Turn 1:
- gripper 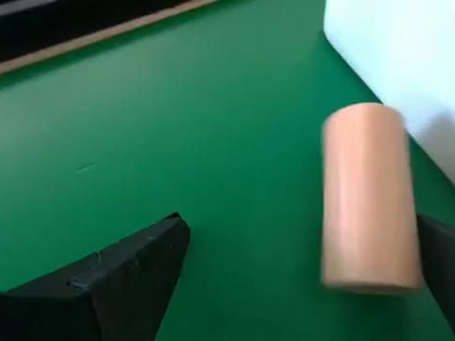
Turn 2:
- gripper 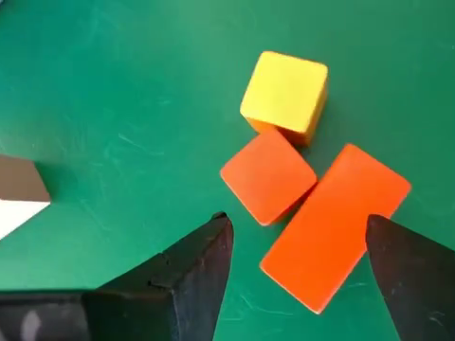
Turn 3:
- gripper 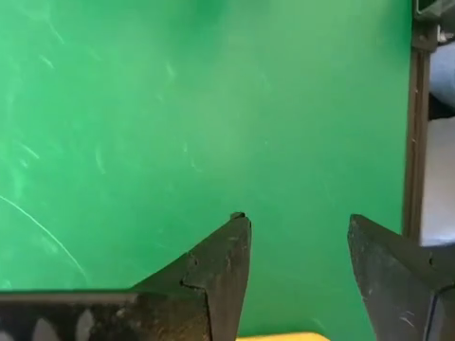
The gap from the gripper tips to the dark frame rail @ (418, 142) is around 20.1 centimeters.
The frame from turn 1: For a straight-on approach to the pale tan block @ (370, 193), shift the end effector 1.9 centimeters to the right and 1.9 centimeters up.
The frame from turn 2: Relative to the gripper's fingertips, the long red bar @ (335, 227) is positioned 1.3 centimeters to the right, 0.3 centimeters down and 0.4 centimeters forward.
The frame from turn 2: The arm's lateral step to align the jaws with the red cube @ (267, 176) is 1.2 centimeters to the left.
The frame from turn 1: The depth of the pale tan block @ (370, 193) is 9.1 centimeters.
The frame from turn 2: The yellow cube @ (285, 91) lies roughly 5.2 centimeters from the fingertips.
